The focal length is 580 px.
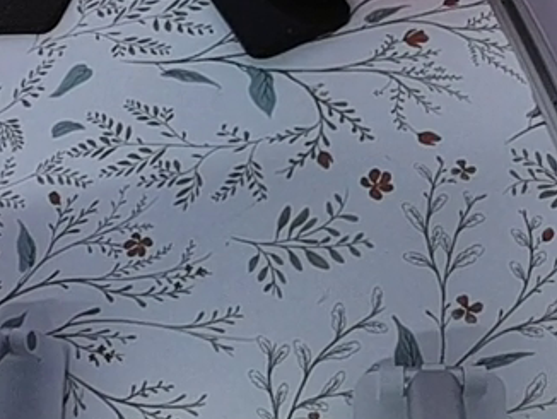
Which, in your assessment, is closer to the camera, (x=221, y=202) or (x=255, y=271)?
(x=255, y=271)

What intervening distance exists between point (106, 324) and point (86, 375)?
0.091 ft

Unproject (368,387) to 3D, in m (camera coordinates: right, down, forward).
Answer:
(0.037, 0.077, 0.242)

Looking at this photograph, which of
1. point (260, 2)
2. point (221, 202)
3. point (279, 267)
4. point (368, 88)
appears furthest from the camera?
point (260, 2)

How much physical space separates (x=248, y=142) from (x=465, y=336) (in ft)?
0.501

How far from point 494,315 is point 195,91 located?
0.209 meters

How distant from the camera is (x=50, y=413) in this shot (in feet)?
0.837

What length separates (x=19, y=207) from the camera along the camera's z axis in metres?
0.318

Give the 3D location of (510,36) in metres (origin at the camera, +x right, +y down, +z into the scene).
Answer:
(0.144, -0.108, 0.334)

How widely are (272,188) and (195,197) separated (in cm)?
4.1

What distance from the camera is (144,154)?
323mm

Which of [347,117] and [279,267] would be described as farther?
[347,117]

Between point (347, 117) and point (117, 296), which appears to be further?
point (347, 117)

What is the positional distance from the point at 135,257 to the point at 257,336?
0.076m

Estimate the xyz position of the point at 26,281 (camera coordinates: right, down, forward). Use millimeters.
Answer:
(-137, 40, 296)

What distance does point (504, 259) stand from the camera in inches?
10.44

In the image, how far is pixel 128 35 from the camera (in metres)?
0.371

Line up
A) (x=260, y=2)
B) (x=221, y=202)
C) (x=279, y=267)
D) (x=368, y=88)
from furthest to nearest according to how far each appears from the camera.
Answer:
(x=260, y=2) → (x=368, y=88) → (x=221, y=202) → (x=279, y=267)

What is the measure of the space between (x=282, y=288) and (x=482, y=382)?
102 millimetres

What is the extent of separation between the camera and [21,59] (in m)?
0.378

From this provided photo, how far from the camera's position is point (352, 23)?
0.350 m

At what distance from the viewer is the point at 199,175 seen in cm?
31.1

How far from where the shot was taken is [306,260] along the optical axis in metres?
0.280
